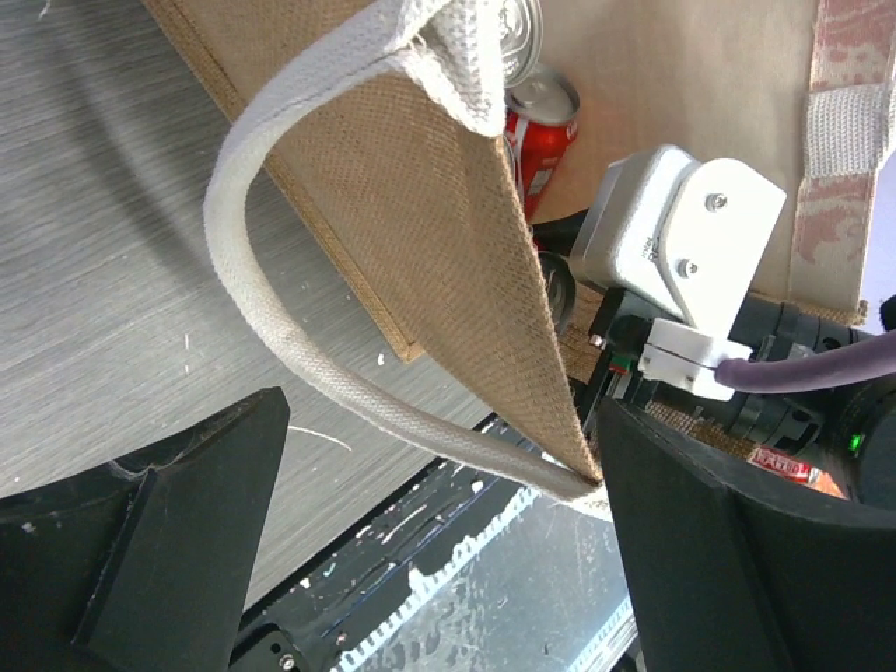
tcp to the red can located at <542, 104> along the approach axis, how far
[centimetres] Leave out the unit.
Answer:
22
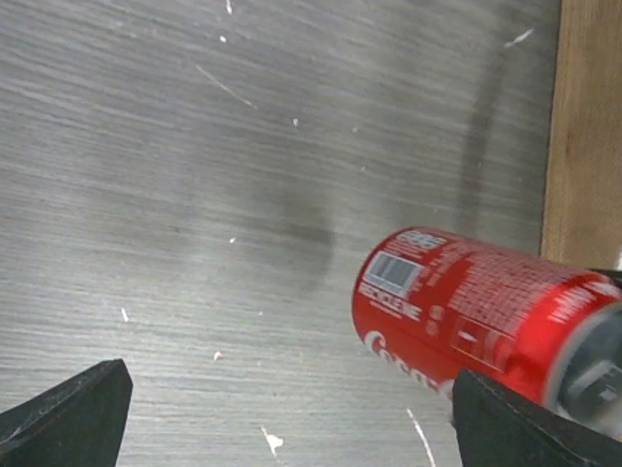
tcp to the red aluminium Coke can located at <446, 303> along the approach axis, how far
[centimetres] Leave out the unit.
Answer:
6
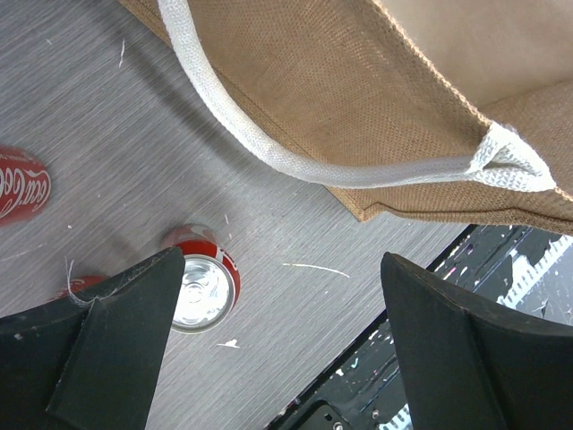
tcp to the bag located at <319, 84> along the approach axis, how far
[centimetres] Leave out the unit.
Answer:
11
